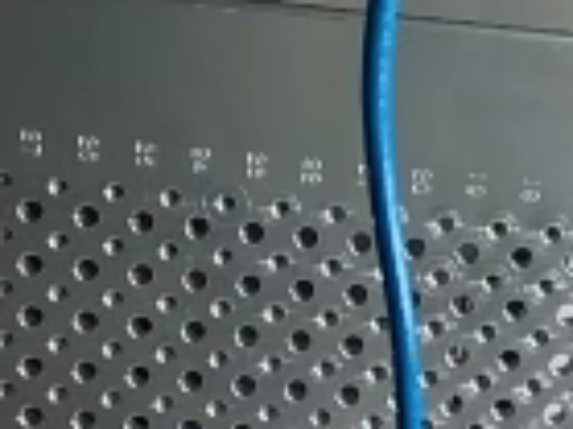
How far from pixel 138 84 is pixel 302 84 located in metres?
0.06

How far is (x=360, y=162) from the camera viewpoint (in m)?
0.45

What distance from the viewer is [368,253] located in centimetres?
45.7

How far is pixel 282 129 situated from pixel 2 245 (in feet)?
0.37

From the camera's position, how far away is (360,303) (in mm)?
462

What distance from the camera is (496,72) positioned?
438 mm

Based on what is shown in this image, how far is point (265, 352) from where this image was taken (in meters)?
0.47

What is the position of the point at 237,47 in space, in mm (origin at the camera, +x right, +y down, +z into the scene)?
(-17, -57, 446)

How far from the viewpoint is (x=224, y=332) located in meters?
0.47

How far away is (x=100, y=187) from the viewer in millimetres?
462

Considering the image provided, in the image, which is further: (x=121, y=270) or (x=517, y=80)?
(x=121, y=270)

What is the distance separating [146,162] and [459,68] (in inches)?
4.60

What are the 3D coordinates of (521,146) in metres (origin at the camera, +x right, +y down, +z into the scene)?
(0.084, -0.025, 0.442)

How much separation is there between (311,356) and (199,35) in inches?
4.82

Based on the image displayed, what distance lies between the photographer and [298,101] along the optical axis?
1.468 feet

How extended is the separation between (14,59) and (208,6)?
70 mm

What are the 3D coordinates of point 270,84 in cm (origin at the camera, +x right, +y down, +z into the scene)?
(-0.5, -4.5, 44.8)

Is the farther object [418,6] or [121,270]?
[121,270]

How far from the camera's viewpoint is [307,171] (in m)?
0.45

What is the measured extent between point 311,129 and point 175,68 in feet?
0.17
